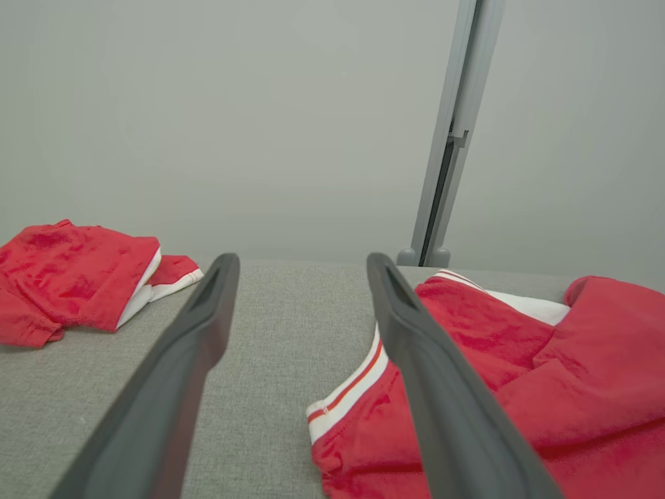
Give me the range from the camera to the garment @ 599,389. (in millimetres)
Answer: Along the camera's viewing axis, the garment @ 599,389 is 217mm out.
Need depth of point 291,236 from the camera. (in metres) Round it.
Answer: Point 291,236 is at a depth of 0.74m.
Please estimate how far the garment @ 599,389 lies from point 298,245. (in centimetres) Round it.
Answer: As the crow flies, the garment @ 599,389 to point 298,245 is 60cm.
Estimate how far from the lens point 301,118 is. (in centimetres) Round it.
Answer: The camera sees point 301,118 at a depth of 64cm.
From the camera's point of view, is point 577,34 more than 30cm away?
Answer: Yes
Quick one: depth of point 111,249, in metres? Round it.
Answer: Point 111,249 lies at roughly 0.32m from the camera.
